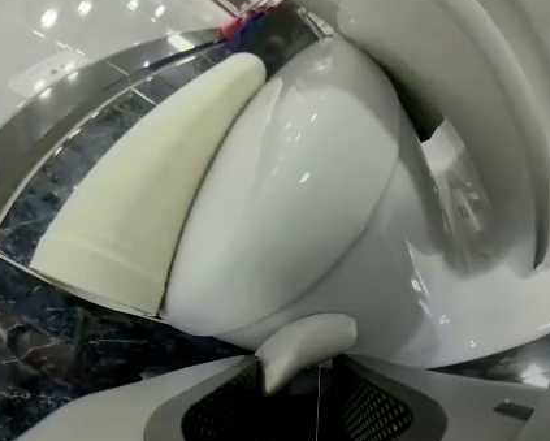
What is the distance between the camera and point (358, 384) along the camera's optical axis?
0.06m

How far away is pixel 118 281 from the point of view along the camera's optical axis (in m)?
0.08

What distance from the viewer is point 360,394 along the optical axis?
0.180 ft

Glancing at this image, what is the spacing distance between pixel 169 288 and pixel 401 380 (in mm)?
122

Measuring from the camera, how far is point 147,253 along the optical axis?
9.6cm

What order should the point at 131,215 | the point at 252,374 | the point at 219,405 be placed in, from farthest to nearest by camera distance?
the point at 131,215 > the point at 252,374 > the point at 219,405

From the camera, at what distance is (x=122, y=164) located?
0.12 m

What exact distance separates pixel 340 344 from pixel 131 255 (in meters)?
0.11

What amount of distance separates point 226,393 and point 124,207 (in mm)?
106

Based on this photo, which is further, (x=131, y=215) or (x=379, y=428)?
(x=131, y=215)

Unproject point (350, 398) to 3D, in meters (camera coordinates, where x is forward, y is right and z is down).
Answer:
(0.060, 0.033, 0.078)

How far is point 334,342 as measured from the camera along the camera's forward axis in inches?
3.18

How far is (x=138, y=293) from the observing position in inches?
3.55

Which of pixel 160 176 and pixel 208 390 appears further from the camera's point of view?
pixel 160 176

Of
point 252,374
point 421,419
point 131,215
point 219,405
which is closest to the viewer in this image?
point 421,419

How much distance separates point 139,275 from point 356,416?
126 millimetres

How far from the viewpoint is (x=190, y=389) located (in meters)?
0.05

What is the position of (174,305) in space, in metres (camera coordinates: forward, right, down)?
(0.101, -0.059, 0.046)

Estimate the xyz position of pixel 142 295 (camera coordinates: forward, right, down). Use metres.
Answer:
(0.092, -0.073, 0.038)

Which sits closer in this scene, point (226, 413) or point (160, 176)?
point (226, 413)

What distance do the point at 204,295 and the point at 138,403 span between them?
0.186 feet

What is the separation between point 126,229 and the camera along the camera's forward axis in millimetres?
92

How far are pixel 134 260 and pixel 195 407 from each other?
2.93 inches
